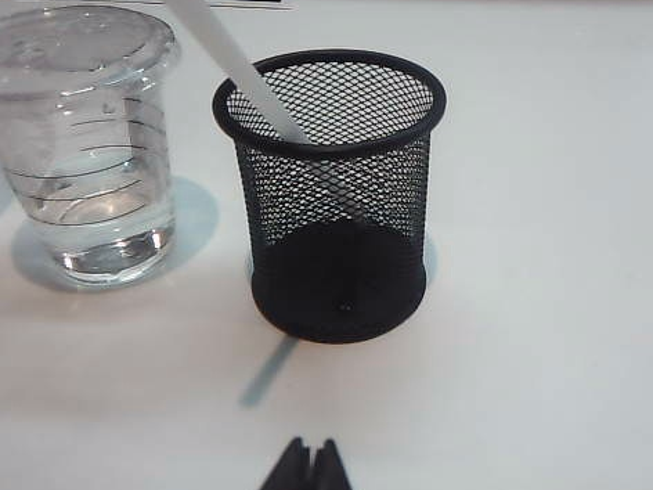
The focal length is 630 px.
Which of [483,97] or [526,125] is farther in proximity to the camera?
[483,97]

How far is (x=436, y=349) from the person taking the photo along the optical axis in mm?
269

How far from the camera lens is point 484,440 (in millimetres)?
234

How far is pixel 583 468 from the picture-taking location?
0.733 feet

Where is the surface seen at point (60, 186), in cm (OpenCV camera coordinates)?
(-10.9, -2.4, 26.9)

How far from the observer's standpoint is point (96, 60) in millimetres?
246

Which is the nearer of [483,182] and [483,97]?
[483,182]

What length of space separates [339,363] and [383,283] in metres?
0.04

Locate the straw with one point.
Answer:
(206, 29)

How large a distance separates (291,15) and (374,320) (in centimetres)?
40.2

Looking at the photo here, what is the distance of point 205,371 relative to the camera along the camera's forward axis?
0.27 meters

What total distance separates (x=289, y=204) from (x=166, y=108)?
24.5 cm

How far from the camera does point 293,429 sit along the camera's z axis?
0.24 m

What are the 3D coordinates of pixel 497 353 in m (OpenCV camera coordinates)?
(0.073, 0.046, 0.266)

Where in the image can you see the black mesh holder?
(338, 223)

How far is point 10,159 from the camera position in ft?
0.86

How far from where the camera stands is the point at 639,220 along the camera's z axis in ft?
1.09

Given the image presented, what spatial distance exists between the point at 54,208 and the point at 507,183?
0.782 feet

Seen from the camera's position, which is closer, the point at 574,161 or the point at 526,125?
the point at 574,161
